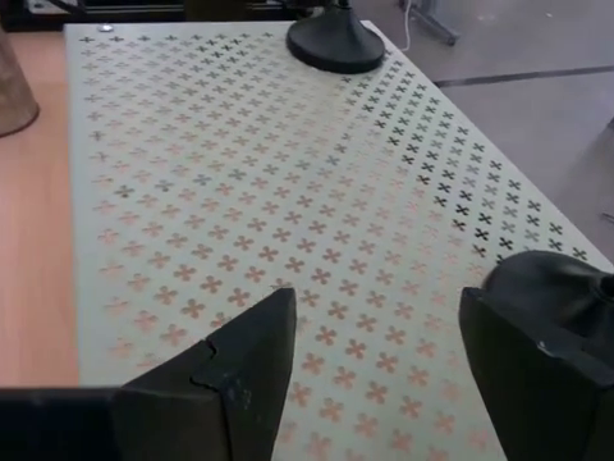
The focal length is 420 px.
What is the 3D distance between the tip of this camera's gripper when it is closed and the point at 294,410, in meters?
0.046

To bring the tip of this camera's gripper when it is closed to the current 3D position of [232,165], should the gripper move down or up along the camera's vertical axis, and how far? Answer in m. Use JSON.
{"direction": "up", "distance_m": 0.049}

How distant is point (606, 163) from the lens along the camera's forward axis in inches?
79.48

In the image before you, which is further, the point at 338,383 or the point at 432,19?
the point at 432,19

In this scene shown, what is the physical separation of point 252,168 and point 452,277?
0.337ft

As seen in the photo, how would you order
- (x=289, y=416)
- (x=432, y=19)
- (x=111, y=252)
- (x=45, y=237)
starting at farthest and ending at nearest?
(x=432, y=19), (x=45, y=237), (x=111, y=252), (x=289, y=416)

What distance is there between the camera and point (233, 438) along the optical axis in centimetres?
6.4

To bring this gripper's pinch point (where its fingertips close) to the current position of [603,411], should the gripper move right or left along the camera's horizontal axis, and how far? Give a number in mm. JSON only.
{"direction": "right", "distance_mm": 23}

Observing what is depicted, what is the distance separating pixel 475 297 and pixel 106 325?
114 millimetres

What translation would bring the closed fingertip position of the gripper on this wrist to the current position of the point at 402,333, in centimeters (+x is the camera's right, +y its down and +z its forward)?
(1.6, 1.8, 4.0)

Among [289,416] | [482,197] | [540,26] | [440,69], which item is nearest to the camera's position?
[289,416]

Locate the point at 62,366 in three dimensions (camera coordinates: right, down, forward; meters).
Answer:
(-0.150, 0.084, 0.264)

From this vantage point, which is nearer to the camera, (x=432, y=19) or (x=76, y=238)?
(x=76, y=238)

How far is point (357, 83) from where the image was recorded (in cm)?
26.1

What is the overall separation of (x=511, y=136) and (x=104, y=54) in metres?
2.207

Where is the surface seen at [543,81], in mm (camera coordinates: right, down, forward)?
(1515, -956, 2551)

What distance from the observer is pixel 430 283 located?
165mm

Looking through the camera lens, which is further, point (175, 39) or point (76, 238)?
point (175, 39)

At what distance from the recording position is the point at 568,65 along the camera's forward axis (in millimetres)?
2710

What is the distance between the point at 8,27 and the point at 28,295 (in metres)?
0.392

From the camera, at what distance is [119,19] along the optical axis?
1.816ft

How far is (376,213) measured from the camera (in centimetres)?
18.7

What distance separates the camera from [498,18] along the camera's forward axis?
311.6 centimetres

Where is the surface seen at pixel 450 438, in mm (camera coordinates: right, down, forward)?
(45, 65, 125)

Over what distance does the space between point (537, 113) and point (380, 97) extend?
2.457m

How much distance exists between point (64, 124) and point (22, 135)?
3.6 cm

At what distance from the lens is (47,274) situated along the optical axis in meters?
0.305
